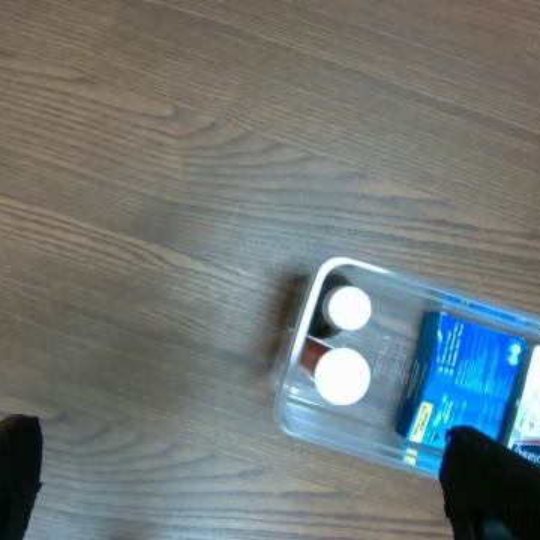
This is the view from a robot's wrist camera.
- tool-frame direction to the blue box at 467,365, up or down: down
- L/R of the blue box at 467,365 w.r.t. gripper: right
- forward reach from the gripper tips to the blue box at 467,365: 266 millimeters
